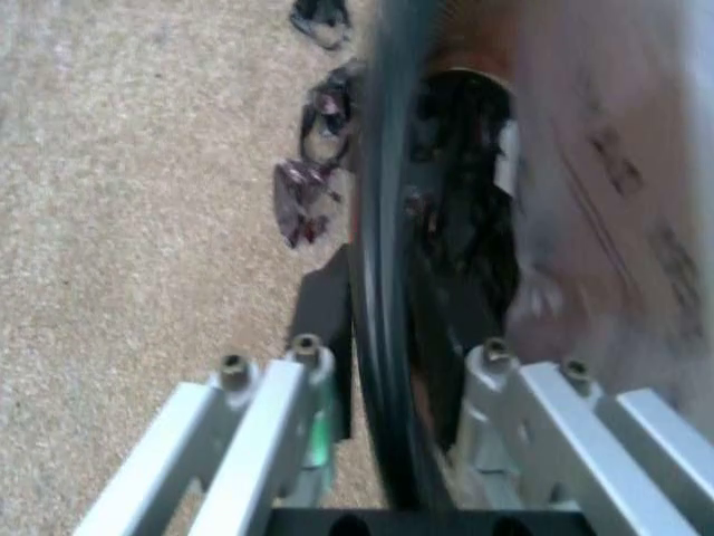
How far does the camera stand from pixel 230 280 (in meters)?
0.300

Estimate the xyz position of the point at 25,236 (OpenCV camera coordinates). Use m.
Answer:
(-0.252, -0.020, 0.276)

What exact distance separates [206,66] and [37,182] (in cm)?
15.1

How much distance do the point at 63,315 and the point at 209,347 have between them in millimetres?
109

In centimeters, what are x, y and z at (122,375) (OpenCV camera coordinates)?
(-17.6, 6.0, 27.4)

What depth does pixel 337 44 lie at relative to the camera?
1.150ft

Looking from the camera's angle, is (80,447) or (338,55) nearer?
(80,447)

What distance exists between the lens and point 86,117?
297 millimetres

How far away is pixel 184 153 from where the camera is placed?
308mm

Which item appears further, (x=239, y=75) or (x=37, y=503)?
(x=239, y=75)

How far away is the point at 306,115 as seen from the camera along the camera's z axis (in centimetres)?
33.4

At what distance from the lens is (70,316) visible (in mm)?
273

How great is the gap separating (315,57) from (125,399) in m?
0.274

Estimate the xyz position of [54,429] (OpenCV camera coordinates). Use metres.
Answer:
(-0.217, 0.087, 0.260)

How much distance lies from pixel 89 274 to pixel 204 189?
100 mm

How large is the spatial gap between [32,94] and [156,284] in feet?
0.509

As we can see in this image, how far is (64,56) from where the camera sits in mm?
301

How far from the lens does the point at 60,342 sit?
0.270m

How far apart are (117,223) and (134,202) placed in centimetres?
1.8

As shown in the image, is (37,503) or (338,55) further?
(338,55)

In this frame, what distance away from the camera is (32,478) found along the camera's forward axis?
253 mm
